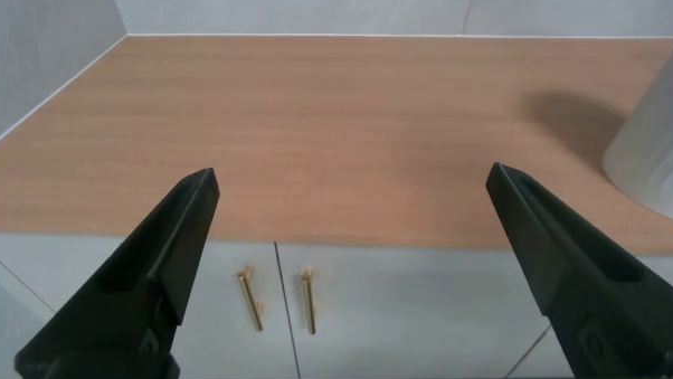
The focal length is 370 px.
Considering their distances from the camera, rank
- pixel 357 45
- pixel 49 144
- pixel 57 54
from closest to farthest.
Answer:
1. pixel 49 144
2. pixel 57 54
3. pixel 357 45

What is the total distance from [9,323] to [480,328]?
0.748 metres

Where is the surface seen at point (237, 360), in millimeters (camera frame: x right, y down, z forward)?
(-199, 344, 723)

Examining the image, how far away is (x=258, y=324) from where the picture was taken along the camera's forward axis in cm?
53.2

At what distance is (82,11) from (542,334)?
103.9 cm

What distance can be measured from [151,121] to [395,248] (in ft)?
1.413

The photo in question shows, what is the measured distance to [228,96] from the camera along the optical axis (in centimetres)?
63.5

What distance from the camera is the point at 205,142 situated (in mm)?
531

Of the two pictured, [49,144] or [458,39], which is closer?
[49,144]

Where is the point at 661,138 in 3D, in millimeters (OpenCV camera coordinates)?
(358, -57, 408)

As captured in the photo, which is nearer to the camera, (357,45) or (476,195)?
(476,195)

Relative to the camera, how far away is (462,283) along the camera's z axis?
47.7cm

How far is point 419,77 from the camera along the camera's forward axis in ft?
2.313

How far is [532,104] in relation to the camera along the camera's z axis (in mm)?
633

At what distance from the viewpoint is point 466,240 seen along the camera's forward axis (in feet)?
1.324

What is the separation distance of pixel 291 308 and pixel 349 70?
1.497 feet

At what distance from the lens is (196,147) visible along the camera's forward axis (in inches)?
20.53

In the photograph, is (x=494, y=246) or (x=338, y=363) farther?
(x=338, y=363)

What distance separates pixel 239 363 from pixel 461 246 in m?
0.550

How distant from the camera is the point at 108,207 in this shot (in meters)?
0.430

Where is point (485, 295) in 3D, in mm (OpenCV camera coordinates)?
(204, 145, 499)

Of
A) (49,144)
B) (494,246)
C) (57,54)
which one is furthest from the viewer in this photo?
(57,54)

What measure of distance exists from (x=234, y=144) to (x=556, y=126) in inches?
19.57
